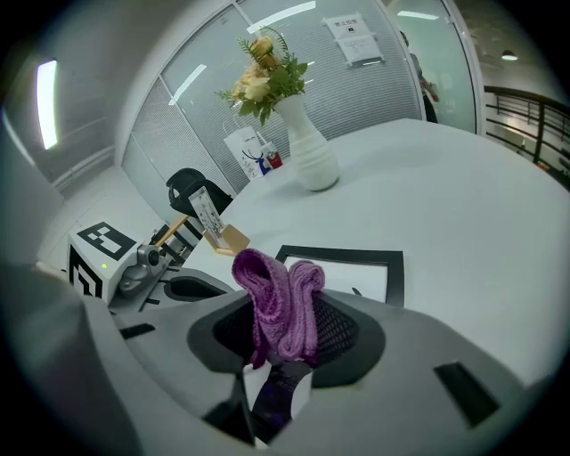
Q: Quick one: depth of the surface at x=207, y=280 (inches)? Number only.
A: 5.8
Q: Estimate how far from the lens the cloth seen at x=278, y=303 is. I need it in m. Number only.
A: 0.080
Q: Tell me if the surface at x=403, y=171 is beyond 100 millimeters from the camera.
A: Yes
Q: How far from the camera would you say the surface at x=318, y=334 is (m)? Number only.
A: 0.080
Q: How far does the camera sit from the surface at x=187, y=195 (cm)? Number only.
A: 67.8
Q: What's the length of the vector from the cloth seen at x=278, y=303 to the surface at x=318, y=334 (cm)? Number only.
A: 4.0
